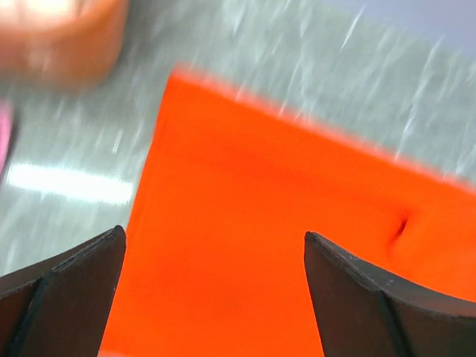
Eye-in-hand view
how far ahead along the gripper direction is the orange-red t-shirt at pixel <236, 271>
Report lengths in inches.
4.1 in
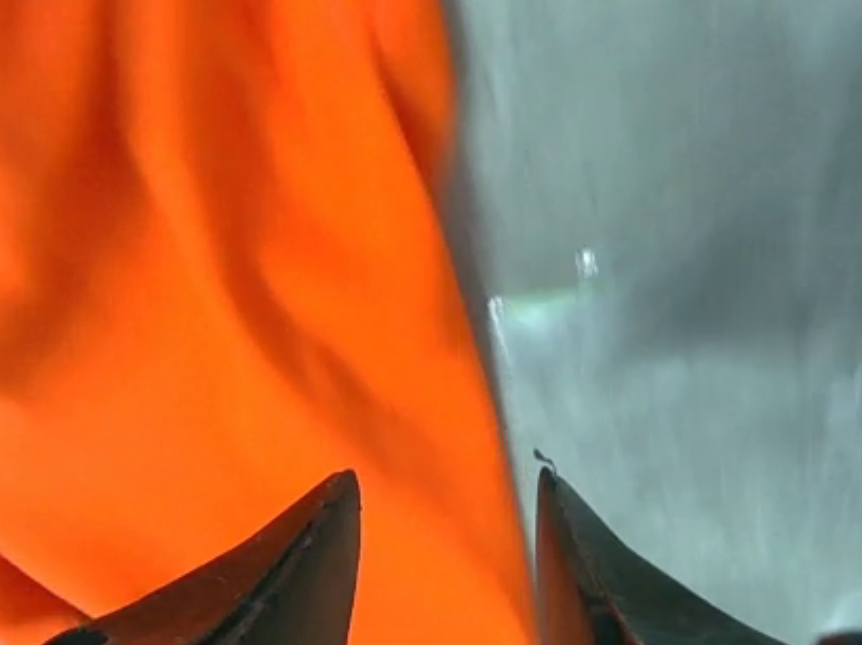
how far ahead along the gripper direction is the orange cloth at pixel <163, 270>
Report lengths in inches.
2.4 in
